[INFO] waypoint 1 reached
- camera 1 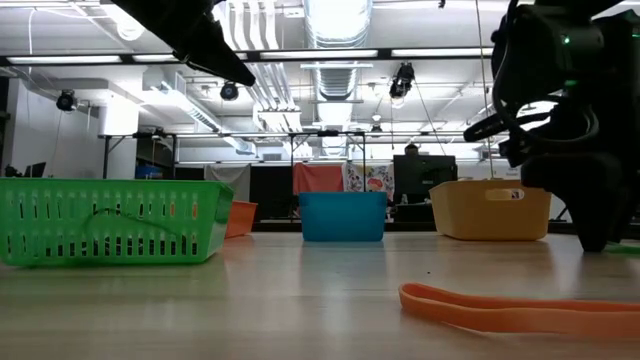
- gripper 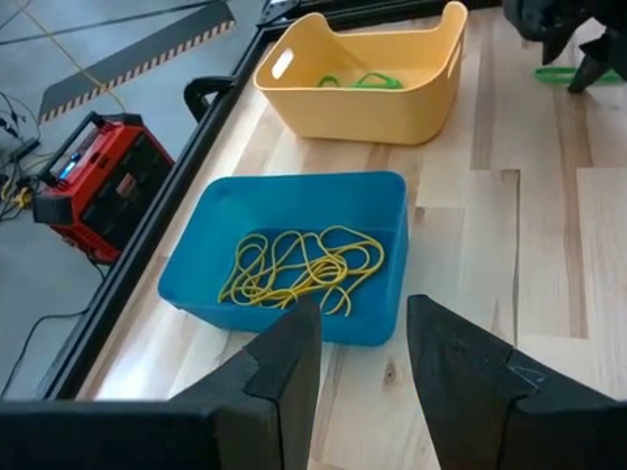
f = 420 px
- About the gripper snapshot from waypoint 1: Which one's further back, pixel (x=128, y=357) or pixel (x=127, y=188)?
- pixel (x=127, y=188)
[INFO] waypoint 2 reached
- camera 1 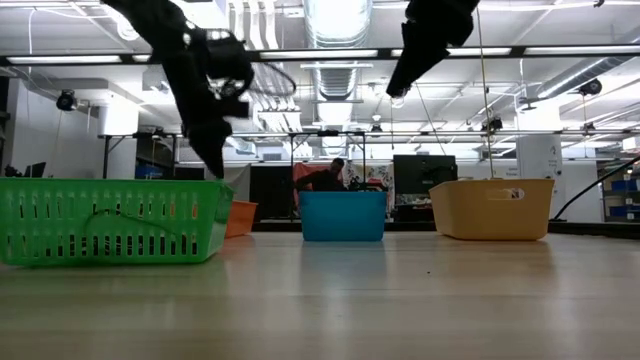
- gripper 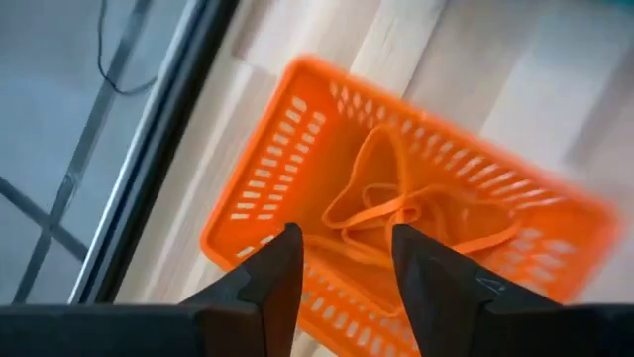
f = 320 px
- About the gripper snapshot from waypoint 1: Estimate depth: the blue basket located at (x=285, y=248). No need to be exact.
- 401mm
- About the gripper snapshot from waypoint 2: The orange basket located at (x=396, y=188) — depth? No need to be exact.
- 190mm
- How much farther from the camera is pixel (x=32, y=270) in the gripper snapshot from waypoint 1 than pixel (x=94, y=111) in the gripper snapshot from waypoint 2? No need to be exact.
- 575mm
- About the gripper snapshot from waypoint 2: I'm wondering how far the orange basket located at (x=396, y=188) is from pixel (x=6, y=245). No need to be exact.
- 2084mm
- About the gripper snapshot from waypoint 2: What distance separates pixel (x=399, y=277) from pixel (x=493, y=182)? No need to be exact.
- 90mm
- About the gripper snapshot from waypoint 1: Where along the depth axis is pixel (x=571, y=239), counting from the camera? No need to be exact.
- 317mm
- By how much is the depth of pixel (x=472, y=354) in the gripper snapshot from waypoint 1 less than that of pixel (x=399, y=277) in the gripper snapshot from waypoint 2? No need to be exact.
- 27mm
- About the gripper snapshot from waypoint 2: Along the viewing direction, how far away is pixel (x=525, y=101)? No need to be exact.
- 177mm
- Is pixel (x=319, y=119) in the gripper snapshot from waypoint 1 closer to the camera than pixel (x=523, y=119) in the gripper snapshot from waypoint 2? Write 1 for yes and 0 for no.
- 0
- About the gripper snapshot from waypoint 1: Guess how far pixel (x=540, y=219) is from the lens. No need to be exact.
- 335mm
